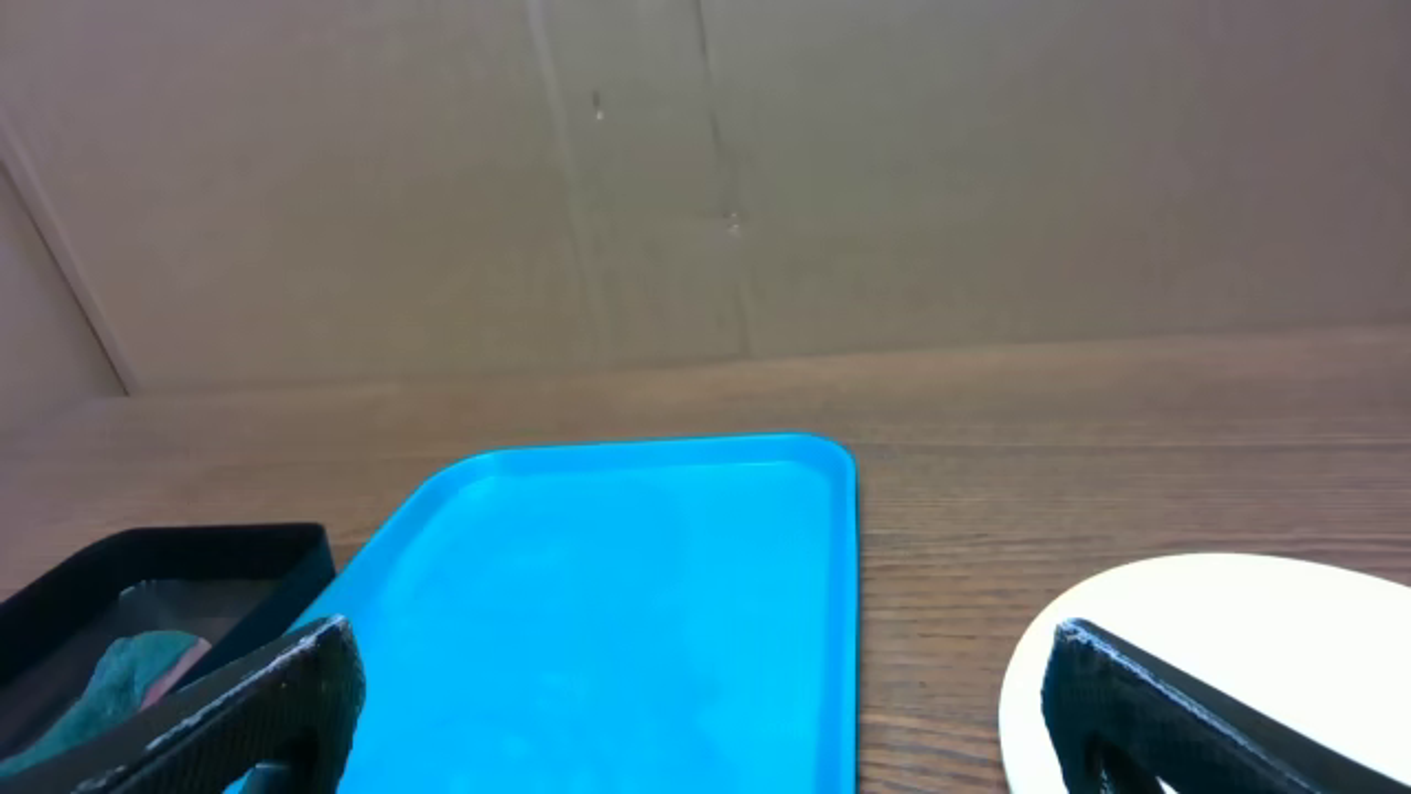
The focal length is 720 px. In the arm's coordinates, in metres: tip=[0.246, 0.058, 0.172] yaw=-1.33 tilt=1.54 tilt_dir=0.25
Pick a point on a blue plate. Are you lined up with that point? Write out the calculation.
Blue plate: pixel (596, 598)
Spot straight below the gripper: below the image
Offset right in the image ~ -0.089 m
Offset up in the image ~ 0.224 m
Image right, in the arm's axes = (cos(yaw), sin(yaw)) = (cos(-1.33), sin(-1.33)) = (0.238, -0.971)
Image up, in the arm's axes = (-sin(yaw), cos(yaw)) = (0.971, 0.238)
Move = offset right * image right + offset up * image up = -0.089 * (0.238, -0.971) + 0.224 * (0.971, 0.238) = (0.196, 0.140) m
Goal = tip + move = (0.246, 0.058) + (0.196, 0.140) = (0.442, 0.198) m
Distance to move = sqrt(0.196**2 + 0.140**2) = 0.241 m
Lined up (within 0.02 m)? 0.241 >= 0.02, so no
